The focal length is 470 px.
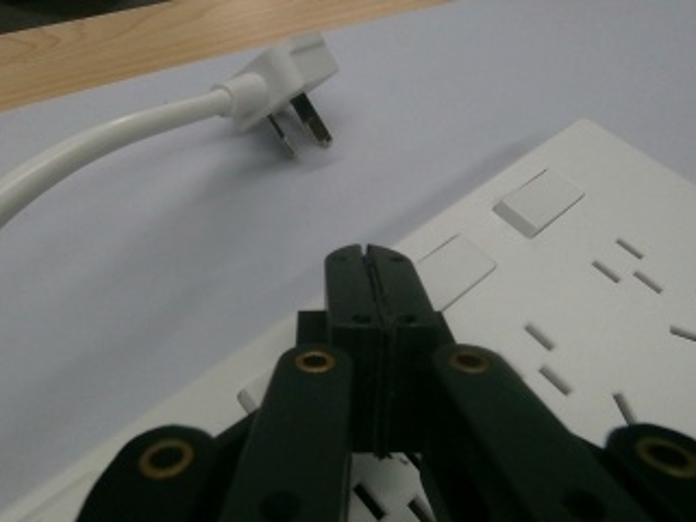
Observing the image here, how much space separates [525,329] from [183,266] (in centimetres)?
10.1

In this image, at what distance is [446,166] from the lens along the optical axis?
0.18 metres

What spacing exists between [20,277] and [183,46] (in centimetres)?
16.5

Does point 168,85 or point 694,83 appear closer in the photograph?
point 168,85

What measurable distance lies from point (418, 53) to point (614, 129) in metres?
0.09

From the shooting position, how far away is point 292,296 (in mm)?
144

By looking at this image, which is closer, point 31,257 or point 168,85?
point 31,257

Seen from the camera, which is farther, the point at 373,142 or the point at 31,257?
the point at 373,142

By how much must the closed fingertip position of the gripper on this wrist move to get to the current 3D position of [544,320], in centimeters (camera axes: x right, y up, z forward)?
(4.6, -0.8, 0.7)

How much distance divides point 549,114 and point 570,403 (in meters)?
0.14

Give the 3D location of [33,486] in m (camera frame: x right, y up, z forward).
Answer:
(-0.075, -0.054, 0.107)

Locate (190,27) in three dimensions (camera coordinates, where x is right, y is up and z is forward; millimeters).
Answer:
(-89, 132, 258)

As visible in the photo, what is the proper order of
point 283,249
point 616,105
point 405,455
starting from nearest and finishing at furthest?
1. point 405,455
2. point 283,249
3. point 616,105

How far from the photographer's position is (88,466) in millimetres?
77

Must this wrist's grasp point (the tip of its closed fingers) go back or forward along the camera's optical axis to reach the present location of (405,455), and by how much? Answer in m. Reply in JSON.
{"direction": "back", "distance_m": 0.031}

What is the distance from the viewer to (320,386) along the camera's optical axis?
65 millimetres

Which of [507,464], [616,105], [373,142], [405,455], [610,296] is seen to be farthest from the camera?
[616,105]

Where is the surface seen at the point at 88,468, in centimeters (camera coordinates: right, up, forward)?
(-4.4, -3.5, 7.7)

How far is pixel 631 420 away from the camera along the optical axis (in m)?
0.11

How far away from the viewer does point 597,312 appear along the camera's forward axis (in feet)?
0.41

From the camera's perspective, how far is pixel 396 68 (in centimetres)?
21.9

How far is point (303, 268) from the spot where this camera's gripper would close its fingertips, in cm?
4.1

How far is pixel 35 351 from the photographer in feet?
0.41

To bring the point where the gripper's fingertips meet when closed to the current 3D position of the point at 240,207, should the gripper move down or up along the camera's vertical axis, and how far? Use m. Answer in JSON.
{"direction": "up", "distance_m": 0.025}

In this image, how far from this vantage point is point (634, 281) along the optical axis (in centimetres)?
13.1
